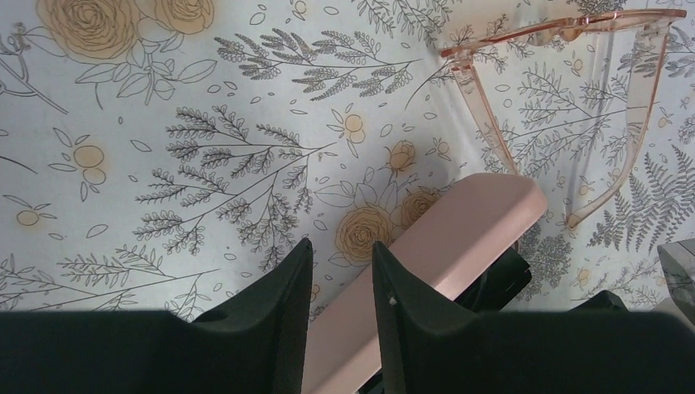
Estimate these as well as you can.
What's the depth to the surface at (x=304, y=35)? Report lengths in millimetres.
Its depth is about 190 mm.
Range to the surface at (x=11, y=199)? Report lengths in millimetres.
170 mm.
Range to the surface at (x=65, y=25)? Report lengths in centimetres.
About 16.0 cm from the camera.
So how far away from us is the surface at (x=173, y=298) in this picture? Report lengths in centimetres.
20.6 cm or so.
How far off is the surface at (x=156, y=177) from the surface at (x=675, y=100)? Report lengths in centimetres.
Looks like 38.5 cm.
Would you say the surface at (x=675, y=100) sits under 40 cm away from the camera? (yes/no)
Yes.
